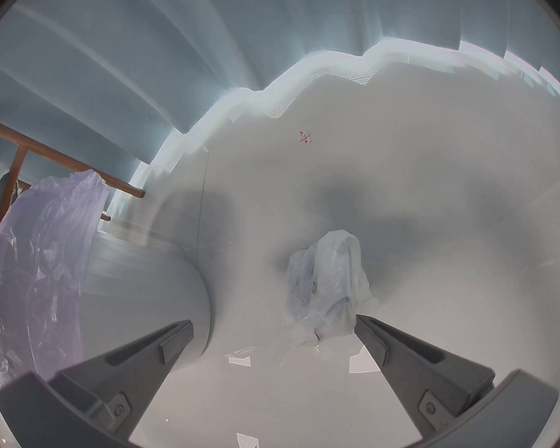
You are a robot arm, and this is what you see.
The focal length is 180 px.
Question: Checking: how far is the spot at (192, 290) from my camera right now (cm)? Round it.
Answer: That's 21 centimeters.

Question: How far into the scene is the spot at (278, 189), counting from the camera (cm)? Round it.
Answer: Roughly 25 centimeters from the viewpoint.

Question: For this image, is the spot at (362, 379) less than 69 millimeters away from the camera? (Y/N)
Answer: N

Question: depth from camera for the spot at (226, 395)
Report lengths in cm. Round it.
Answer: The depth is 17 centimeters.

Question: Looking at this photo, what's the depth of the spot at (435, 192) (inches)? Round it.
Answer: The depth is 6 inches.

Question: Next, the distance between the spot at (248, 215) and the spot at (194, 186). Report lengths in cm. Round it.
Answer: Roughly 17 centimeters in a straight line.

